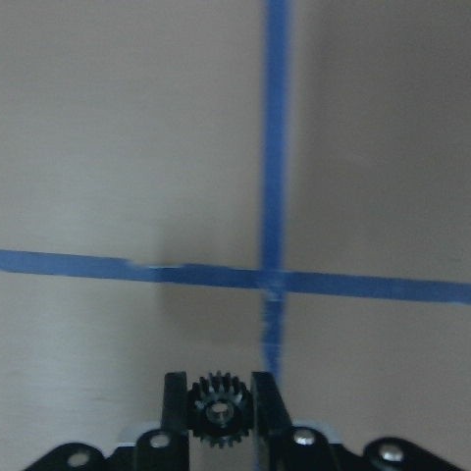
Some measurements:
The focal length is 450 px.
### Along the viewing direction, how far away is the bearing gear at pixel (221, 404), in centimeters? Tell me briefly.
The bearing gear at pixel (221, 404) has a depth from the camera of 13.7 centimeters.

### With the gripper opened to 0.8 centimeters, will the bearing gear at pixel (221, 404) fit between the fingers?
no

